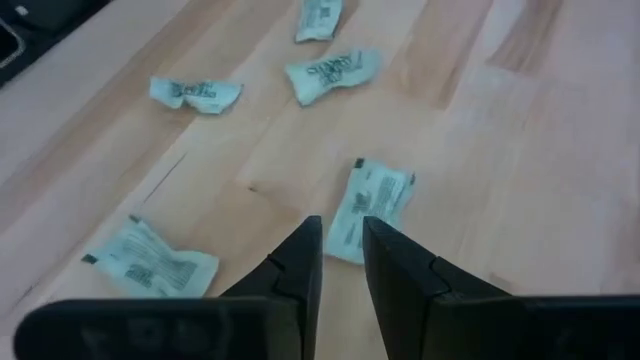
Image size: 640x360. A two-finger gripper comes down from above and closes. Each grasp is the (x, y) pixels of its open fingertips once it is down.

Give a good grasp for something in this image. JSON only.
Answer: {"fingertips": [[184, 73], [193, 134]]}

